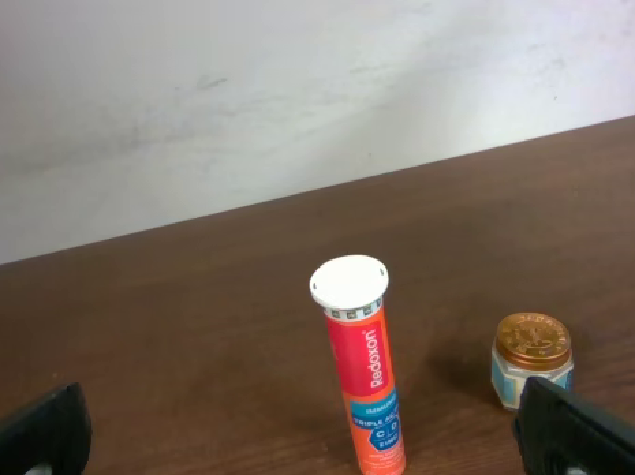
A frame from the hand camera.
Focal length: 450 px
Which is nearer the fingertip pads, the jar at [533, 358] or the tube at [363, 376]?
Answer:
The tube
